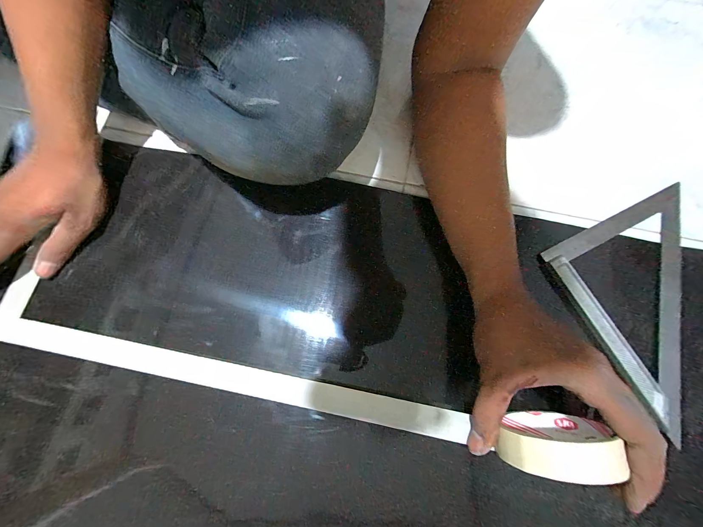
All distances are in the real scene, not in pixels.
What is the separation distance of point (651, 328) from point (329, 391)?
34.2cm

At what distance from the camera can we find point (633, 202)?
1.154 ft

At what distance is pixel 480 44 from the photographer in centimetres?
27.8

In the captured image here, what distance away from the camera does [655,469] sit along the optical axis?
185 millimetres

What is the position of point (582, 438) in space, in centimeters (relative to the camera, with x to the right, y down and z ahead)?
(20.1, 15.2, 26.0)

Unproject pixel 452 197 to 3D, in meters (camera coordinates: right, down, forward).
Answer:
(0.111, -0.072, 0.327)

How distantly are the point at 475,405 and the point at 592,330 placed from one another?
0.478ft

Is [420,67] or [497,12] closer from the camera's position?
[497,12]

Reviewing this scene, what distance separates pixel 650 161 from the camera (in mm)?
397

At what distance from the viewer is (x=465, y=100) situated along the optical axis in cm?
30.4

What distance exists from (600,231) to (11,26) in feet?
1.939

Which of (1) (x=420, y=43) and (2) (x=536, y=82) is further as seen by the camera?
(2) (x=536, y=82)

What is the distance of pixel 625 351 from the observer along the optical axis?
296 mm

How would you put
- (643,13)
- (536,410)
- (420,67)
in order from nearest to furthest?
(536,410)
(420,67)
(643,13)

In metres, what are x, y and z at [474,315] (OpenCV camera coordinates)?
(0.119, 0.051, 0.289)

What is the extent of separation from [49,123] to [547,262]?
517 millimetres

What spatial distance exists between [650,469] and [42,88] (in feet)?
1.832

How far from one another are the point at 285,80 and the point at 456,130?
190 mm

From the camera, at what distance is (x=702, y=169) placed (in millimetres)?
358

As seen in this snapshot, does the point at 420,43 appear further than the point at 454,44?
Yes

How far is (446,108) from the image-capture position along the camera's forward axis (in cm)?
31.5

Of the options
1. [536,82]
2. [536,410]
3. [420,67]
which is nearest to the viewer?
[536,410]

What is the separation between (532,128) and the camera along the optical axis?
38.4 cm
